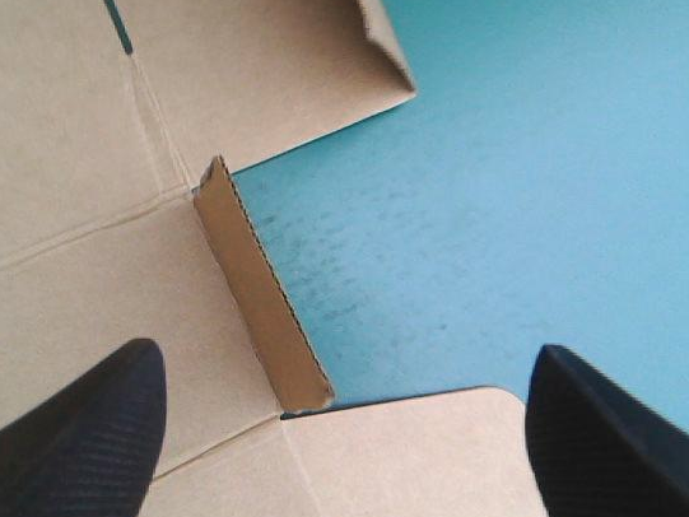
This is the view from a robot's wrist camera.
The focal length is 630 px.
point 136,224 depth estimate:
25.3 cm
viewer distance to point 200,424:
25.8 cm
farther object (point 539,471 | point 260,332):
Point 260,332
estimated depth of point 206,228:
25.5 cm
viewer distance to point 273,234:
26.5 cm
